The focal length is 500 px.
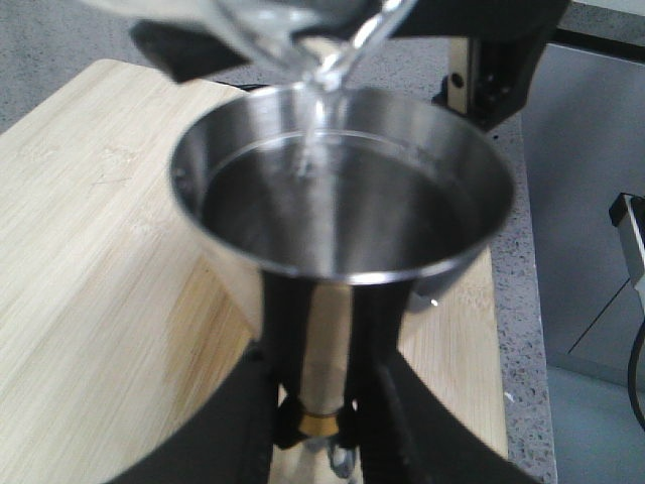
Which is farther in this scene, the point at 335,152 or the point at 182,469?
the point at 335,152

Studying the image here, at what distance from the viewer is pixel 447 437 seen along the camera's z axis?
73mm

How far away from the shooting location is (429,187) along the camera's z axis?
0.367ft

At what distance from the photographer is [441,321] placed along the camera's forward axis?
0.735 feet

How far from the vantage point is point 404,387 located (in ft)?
0.281

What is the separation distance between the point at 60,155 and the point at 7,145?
30 millimetres

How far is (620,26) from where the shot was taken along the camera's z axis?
675 mm

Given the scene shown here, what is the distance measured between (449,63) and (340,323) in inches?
3.67

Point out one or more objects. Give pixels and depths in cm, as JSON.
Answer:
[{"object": "jigger", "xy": [338, 193], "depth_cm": 12.0}]

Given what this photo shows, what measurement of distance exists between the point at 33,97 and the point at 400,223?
0.329 m

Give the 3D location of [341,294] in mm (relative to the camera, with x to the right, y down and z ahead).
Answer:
(2, 10, 67)

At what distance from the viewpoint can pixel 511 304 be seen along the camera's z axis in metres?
0.260

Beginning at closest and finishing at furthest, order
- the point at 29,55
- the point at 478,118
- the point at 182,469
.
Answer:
the point at 182,469 → the point at 478,118 → the point at 29,55

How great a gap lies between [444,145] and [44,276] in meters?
0.186

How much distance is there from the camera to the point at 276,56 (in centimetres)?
8.1

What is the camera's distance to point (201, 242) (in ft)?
0.248

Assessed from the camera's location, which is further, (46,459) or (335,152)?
(46,459)

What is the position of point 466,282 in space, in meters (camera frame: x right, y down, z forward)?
(0.070, 0.030, 0.243)
